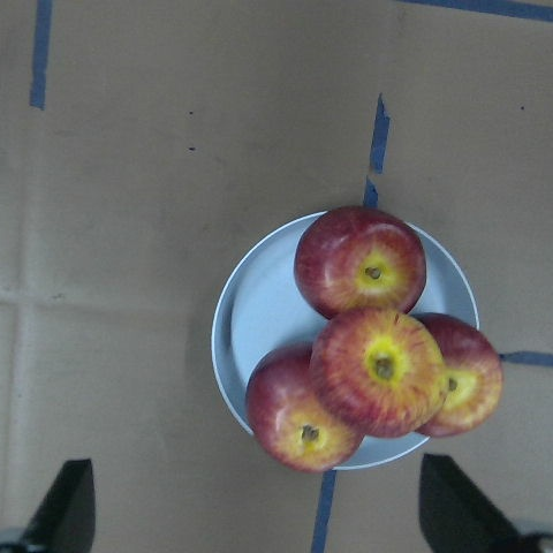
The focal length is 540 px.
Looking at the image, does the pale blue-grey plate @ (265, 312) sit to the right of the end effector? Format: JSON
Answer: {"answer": true}
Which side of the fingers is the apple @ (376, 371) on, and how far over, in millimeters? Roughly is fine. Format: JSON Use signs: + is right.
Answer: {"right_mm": 70}
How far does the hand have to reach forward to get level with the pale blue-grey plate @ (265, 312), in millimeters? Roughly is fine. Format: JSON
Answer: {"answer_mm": 219}
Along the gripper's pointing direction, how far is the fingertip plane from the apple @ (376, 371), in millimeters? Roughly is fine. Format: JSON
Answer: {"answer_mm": 116}
